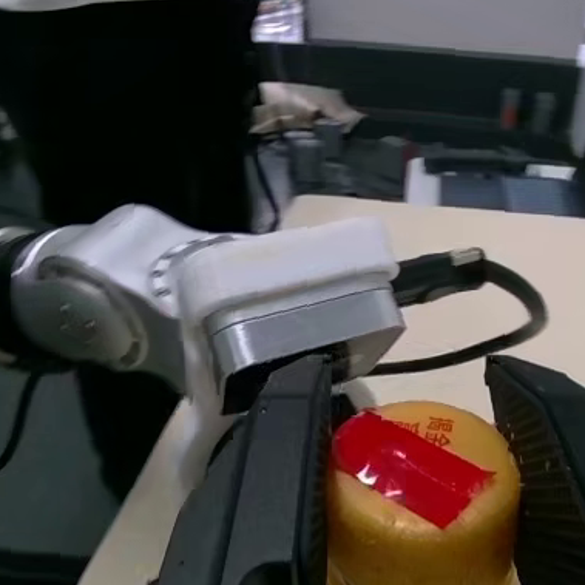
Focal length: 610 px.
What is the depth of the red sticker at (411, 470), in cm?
8.5
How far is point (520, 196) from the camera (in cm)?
99.0
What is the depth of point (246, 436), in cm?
7.6
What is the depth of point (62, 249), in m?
0.225
